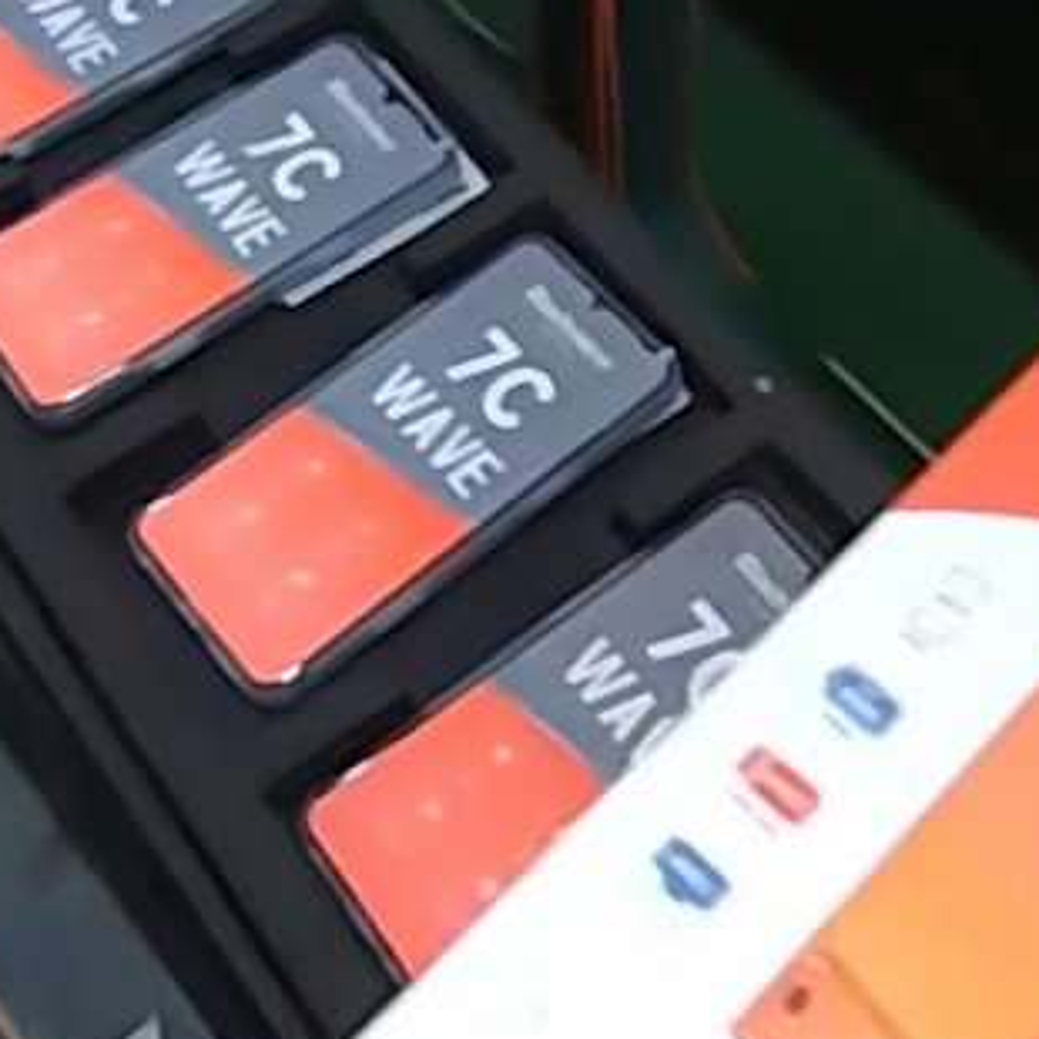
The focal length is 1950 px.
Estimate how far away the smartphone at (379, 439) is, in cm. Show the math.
Edges: (186, 617), (622, 309)
Real size across the line of sight ≈ 16.6 cm
Apparent size = √((622 − 186)² + (617 − 309)²) = 534 px
Depth = focal length × real size ÷ apparent size = 1950 × 16.6 ÷ 534 = 60.6 cm
